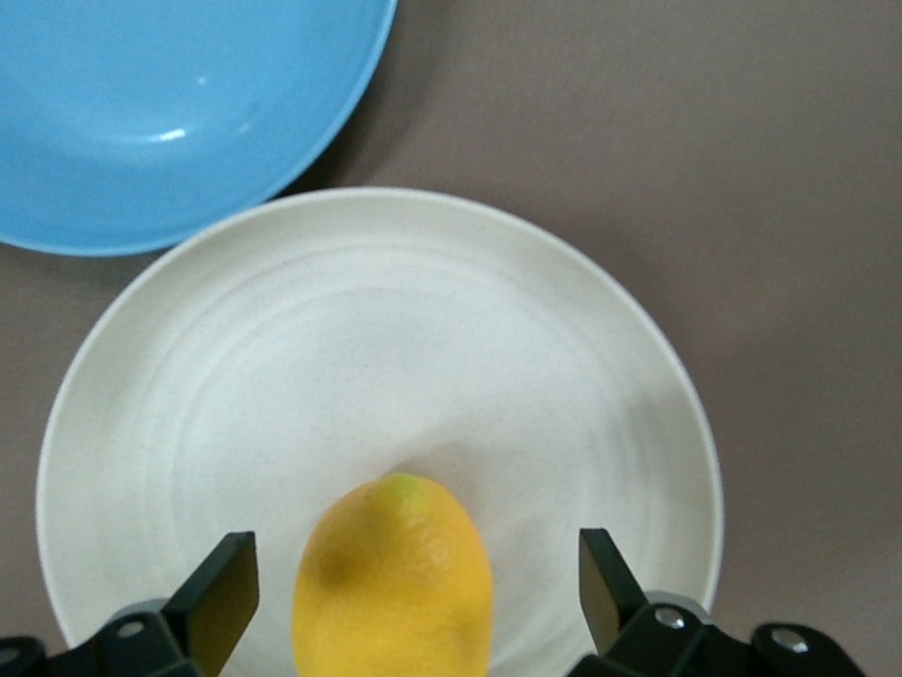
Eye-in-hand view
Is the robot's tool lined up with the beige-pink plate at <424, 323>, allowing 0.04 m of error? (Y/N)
N
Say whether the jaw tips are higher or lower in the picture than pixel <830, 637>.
higher
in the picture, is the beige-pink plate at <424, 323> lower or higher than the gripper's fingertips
higher
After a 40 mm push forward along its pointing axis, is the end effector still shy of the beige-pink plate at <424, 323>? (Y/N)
N
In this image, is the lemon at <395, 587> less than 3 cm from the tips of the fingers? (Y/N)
Y
